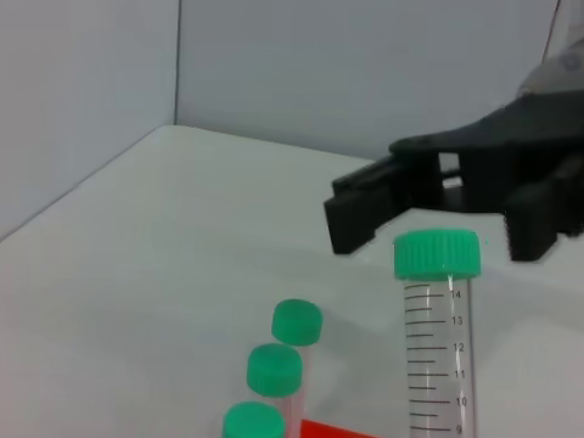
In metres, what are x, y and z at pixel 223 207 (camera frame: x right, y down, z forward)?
(-0.061, -0.010, 0.654)

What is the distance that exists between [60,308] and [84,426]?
115mm

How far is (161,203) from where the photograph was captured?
645 mm

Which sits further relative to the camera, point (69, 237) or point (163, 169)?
point (163, 169)

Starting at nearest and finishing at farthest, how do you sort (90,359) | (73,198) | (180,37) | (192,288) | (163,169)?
(90,359) < (192,288) < (73,198) < (163,169) < (180,37)

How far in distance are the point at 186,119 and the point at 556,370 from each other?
1.628 ft

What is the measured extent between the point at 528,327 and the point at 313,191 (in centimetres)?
25.1

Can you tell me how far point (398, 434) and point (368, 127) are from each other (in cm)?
44.3

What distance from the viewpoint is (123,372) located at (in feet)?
1.420

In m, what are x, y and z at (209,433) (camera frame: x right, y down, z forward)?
(-0.045, 0.117, 0.398)

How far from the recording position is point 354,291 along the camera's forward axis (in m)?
0.556

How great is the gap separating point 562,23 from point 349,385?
456 mm

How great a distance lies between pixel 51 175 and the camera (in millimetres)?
599

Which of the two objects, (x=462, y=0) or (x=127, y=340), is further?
(x=462, y=0)

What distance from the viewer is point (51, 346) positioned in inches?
17.54

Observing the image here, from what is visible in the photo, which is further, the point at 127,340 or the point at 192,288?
the point at 192,288

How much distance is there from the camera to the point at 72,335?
0.459 meters

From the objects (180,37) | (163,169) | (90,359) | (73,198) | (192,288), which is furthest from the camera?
(180,37)

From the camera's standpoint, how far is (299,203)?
0.685 meters

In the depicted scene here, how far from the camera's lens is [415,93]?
779 mm

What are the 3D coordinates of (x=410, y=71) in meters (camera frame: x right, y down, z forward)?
(0.121, -0.151, 0.772)

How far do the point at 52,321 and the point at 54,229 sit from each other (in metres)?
0.128

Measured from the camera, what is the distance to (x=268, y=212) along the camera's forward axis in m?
0.659
